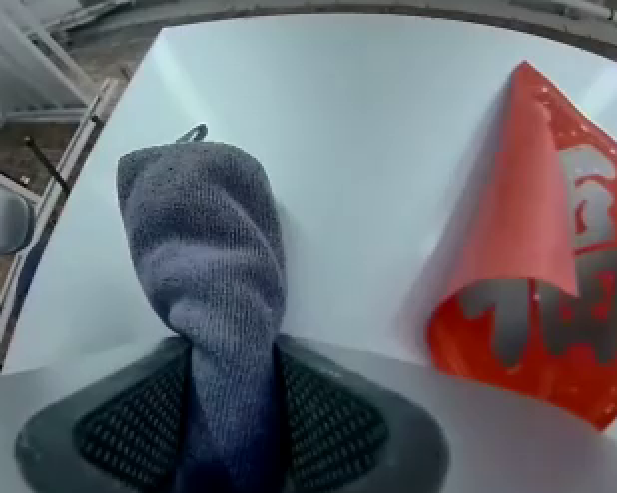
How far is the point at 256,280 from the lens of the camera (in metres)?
0.10

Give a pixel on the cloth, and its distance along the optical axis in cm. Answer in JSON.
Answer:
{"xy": [206, 270], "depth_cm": 9.5}

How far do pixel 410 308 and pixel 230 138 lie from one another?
117 mm

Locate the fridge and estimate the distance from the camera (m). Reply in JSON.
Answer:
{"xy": [382, 172], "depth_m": 0.136}

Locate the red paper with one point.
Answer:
(578,270)

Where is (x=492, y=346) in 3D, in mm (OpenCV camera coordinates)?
(66, 37, 105)

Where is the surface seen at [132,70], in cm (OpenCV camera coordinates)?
(-75.0, -76.1, 102.8)

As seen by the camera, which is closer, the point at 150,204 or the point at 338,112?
the point at 150,204

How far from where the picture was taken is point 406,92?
14.5cm

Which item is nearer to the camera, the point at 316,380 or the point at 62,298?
the point at 316,380

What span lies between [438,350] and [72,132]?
143.0 cm

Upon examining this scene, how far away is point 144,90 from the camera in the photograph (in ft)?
0.55

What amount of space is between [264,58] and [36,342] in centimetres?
21.7

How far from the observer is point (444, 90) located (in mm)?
144

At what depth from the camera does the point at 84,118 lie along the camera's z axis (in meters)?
0.84

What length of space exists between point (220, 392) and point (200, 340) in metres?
0.02

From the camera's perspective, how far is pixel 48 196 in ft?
2.54

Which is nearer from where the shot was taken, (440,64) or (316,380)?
(316,380)

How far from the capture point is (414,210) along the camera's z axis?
0.427 feet

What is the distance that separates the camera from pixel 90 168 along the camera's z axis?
0.15 m
